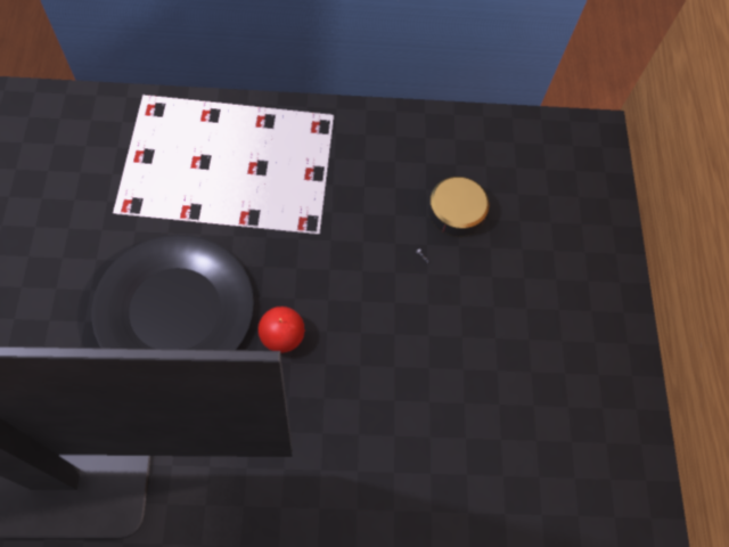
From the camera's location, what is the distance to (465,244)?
1.099 meters

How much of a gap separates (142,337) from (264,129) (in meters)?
0.372

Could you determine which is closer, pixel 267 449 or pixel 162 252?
pixel 267 449

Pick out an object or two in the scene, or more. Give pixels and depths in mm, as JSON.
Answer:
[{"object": "plate", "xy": [173, 298], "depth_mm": 1032}, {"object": "can", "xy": [458, 206], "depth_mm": 1084}]

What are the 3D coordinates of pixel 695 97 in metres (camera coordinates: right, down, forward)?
(0.429, -0.228, 0.978)

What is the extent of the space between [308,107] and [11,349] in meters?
0.737

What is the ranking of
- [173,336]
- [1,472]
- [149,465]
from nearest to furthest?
[1,472]
[149,465]
[173,336]

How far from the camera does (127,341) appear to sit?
0.997 metres

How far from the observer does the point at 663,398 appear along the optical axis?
102.0 cm

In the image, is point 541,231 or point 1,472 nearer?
point 1,472

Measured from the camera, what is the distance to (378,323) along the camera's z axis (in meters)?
1.040

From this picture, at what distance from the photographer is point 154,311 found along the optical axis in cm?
102.2

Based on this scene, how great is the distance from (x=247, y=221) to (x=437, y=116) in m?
0.347

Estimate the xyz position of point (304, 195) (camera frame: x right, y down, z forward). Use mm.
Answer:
(-88, -115, 1116)

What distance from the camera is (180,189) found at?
3.632ft

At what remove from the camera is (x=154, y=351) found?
54.1cm

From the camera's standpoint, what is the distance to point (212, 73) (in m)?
1.685

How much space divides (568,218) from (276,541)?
2.028 ft
